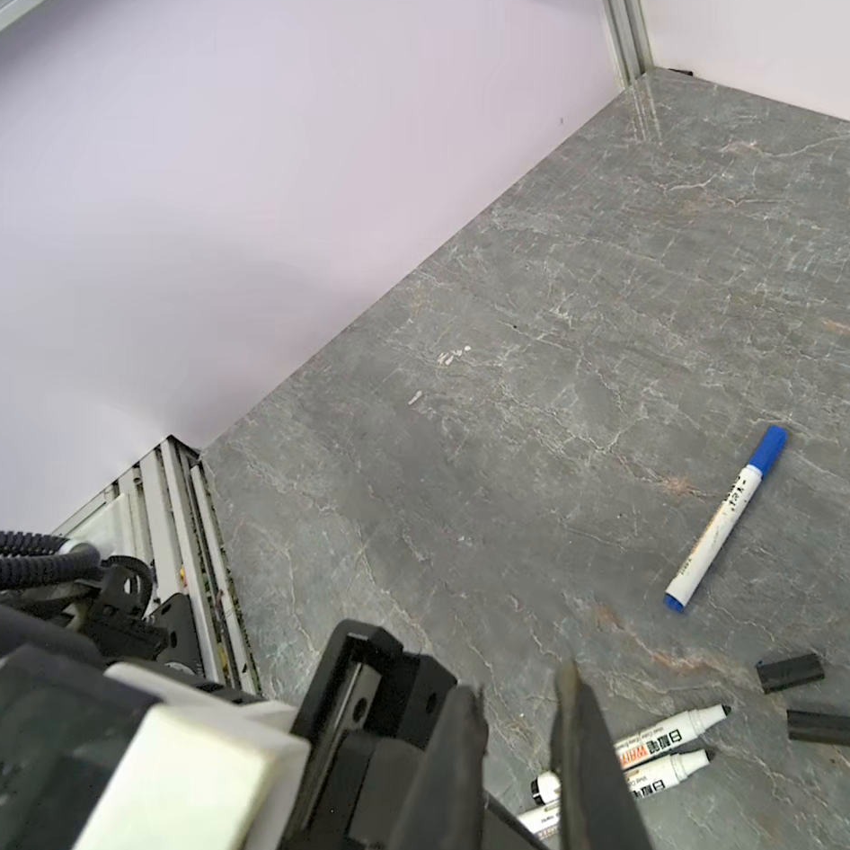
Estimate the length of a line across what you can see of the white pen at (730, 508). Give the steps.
Actual size ~ 14.0 cm
Opposite edges: (669, 608), (780, 427)
Size in pixels = sqrt((780 - 669)**2 + (608 - 427)**2) = 212 px
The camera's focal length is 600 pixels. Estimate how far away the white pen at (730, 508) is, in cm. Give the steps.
Depth = focal length * actual size / size in pixels = 600 * 14.0 / 212 = 39.6 cm
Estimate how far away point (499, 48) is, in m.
0.682
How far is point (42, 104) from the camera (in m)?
0.506
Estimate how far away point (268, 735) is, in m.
0.098
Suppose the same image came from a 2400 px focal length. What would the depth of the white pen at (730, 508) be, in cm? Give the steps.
Depth = focal length * actual size / size in pixels = 2400 * 14.0 / 212 = 158.5 cm
